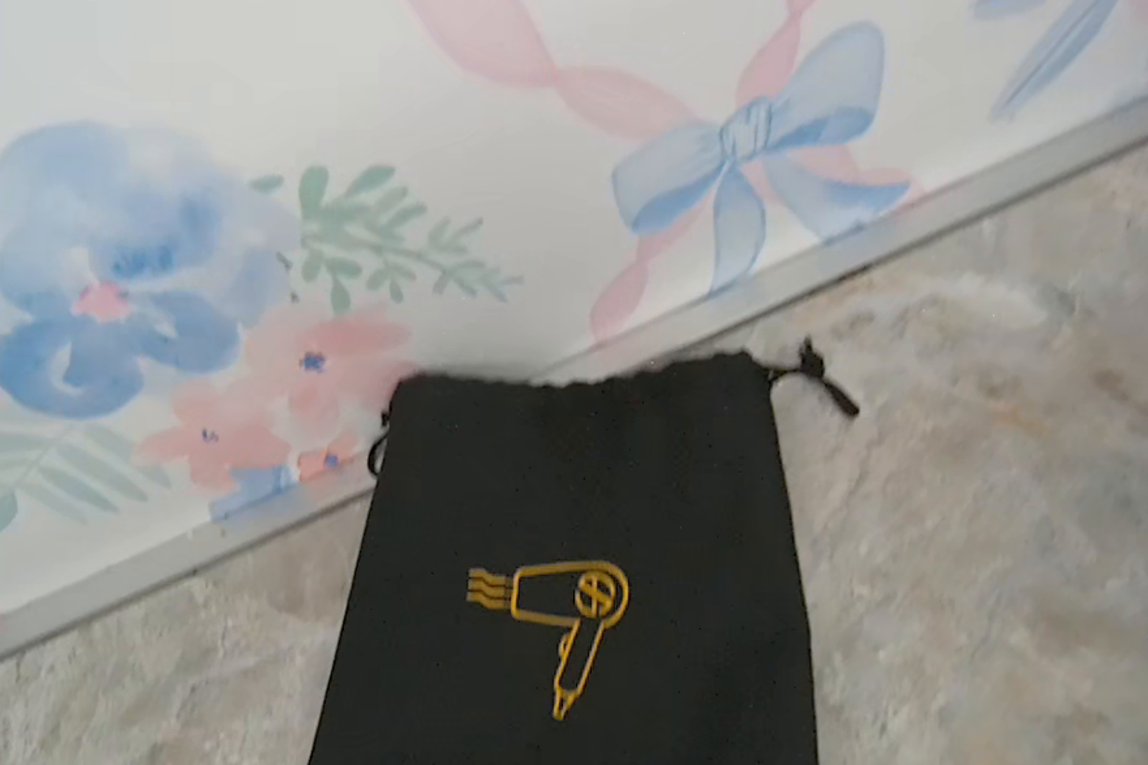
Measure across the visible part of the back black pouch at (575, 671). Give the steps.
Actual span ≈ 20.2 cm
Edge pixels: (328, 688), (810, 655)
Span in pixels = sqrt((810 - 328)^2 + (688 - 655)^2) = 483 px
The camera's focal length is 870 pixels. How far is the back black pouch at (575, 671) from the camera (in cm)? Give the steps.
Depth = focal length * actual span / span in pixels = 870 * 20.2 / 483 = 36.4 cm
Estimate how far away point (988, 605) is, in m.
0.342
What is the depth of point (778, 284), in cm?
46.7
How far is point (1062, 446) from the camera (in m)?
0.371
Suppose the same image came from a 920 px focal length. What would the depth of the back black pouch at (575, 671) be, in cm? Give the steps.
Depth = focal length * actual span / span in pixels = 920 * 20.2 / 483 = 38.5 cm
